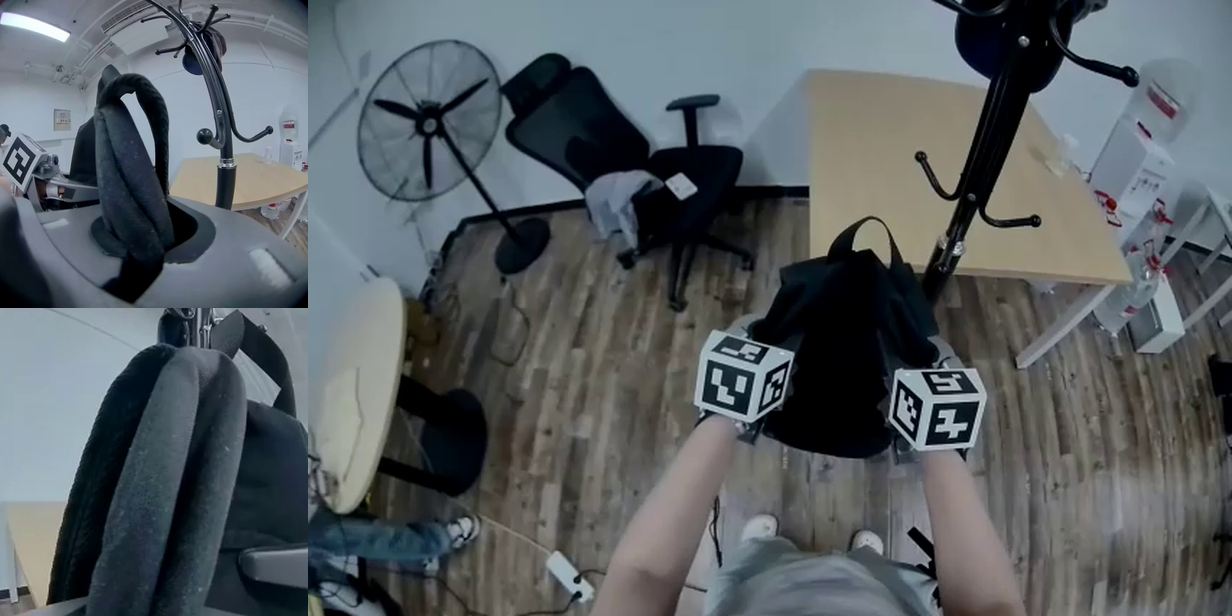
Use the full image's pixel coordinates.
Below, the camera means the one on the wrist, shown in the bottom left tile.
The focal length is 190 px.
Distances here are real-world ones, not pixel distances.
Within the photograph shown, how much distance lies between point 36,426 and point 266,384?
333.6 cm

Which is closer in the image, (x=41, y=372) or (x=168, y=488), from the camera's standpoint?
(x=168, y=488)

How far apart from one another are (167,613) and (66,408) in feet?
4.723

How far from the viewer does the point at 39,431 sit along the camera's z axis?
114.6 centimetres

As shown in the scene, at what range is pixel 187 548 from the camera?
0.223 feet

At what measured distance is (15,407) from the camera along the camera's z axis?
1030 mm

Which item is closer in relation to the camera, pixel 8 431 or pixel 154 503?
pixel 154 503

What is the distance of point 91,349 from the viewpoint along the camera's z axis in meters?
1.404

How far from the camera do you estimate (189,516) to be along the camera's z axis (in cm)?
7.3

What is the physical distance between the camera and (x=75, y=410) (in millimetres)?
1330

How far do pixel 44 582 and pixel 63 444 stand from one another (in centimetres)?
108.1

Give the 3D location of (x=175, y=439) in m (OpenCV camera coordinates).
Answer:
(0.008, -0.009, 0.076)

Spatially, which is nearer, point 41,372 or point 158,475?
point 158,475

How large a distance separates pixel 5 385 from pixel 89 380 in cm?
60.4

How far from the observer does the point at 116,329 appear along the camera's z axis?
61.24 inches

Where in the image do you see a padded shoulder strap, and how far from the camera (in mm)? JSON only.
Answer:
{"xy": [162, 513], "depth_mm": 67}

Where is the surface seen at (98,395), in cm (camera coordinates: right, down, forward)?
(-41.9, -52.7, 146.7)

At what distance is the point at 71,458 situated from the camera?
132.1 cm
